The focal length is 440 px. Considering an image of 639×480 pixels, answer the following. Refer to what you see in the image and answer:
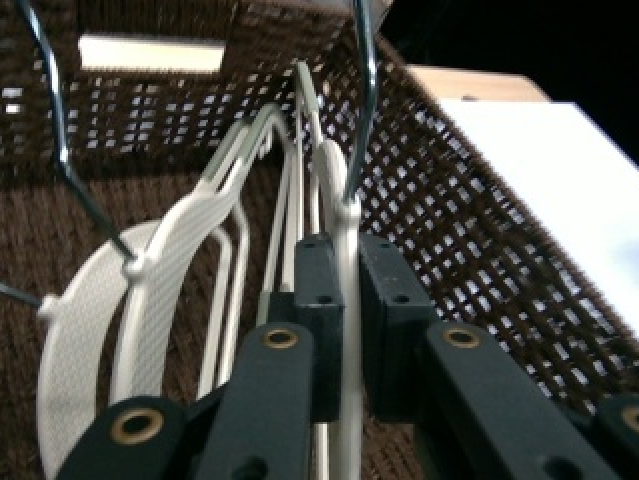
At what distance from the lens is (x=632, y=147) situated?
115.6 centimetres

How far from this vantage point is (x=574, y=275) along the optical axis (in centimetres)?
20.7

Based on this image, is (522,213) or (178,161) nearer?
(522,213)

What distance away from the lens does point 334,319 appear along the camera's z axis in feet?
0.255

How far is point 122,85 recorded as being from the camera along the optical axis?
234 millimetres

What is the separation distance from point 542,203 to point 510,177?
0.047m

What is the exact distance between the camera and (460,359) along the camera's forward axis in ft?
0.220

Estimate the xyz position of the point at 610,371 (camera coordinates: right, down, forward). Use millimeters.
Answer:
(133, 60, 200)

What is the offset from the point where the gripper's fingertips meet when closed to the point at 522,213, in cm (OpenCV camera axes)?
(9.5, -2.1, 10.7)

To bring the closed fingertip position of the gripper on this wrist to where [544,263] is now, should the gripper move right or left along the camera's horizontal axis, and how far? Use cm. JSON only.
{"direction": "right", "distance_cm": 10.4}

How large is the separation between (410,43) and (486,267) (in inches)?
59.25

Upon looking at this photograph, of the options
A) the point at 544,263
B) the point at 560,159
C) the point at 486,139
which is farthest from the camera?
the point at 560,159

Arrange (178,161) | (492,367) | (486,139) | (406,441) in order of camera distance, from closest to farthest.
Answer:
1. (492,367)
2. (406,441)
3. (178,161)
4. (486,139)

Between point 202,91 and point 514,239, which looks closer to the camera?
point 514,239

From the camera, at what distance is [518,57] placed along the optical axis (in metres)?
1.357

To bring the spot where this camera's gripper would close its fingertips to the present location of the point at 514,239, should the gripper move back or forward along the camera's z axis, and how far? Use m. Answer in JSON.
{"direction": "forward", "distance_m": 0.112}

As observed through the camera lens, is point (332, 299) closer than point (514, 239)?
Yes

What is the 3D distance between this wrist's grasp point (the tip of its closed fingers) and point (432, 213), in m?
0.161

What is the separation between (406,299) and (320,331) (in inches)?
0.67

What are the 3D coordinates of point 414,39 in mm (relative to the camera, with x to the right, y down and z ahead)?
(333, -708, 1532)

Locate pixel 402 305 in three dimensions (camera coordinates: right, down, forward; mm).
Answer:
(15, 12, 77)

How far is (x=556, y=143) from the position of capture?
62.8cm

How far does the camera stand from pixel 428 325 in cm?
7.8

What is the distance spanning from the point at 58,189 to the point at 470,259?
0.238 metres

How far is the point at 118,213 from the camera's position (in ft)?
0.825

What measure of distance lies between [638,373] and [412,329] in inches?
6.83

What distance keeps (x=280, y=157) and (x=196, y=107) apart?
0.280 ft
